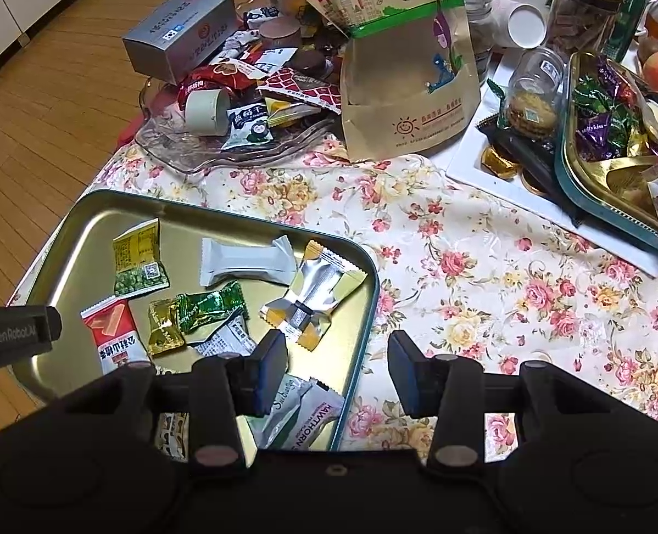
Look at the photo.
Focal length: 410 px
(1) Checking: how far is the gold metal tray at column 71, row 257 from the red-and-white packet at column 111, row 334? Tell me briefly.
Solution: Looks like 103 mm.
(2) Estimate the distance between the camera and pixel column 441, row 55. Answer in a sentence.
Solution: Its depth is about 305 mm.
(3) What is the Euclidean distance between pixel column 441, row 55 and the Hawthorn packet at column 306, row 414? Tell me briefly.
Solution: About 302 mm apart.
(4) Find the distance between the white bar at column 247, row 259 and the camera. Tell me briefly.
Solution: Roughly 313 mm.
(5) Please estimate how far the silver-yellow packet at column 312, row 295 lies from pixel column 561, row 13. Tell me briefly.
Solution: Around 415 mm.
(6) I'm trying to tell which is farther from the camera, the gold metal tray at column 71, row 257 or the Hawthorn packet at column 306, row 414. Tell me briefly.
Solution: The gold metal tray.
